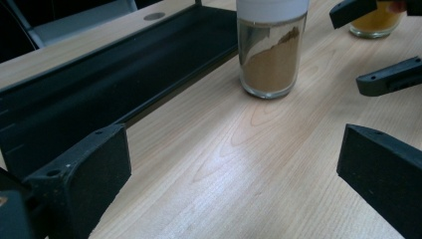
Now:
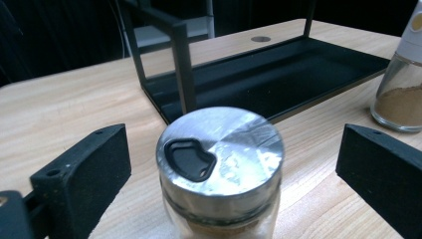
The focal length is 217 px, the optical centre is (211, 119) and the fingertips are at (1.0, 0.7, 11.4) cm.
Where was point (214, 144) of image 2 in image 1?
out of view
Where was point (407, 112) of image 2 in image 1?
[264, 77]
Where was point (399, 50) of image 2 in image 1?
[239, 13]
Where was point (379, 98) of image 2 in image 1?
[243, 67]
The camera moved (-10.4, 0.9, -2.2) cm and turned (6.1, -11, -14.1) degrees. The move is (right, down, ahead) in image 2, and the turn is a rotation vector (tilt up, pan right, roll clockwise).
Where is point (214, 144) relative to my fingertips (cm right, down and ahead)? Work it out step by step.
Match in image 1: out of view, so can't triangulate
Depth ≈ 9.4 cm
Right of the camera = (x − centre x) × depth / focal length = (214 − 211) × 9.4 / 217 = 0.1 cm
Down from the camera = (y − centre y) × depth / focal length = (144 − 119) × 9.4 / 217 = 1.1 cm
From the fingertips = (right, down, depth) − fingertips = (0.1, 1.1, 9.4) − (1.0, 0.7, 11.4) = (-0.9, 0.4, -2.0) cm
Between the fingers? yes
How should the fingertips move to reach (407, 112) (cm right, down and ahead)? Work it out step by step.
Match in image 1: (264, 77)
Lens distortion: small
Without the rotation = (264, 77) rotated by (-6.1, 11, 14.1) degrees = (316, 119)
Disparity in x = 316 − 407 = -91 px
Pixels from centre = 316 − 211 = 105 px
Depth = (focal length × move right − pixels from centre × move ahead) / disparity = (217 × (-10.4) − 105 × (-2.2)) / (-91) = (-2256.8 − (-231)) / (-91) = -2025.8 / (-91) = 22.3 cm
Right of the camera ≈ 20.4 cm
Down from the camera ≈ -0.8 cm
From the fingertips = (right, down, depth) − fingertips = (20.4, -0.8, 22.3) − (1.0, 0.7, 11.4) = (19.4, -1.5, 10.9) cm
Between the fingers? no
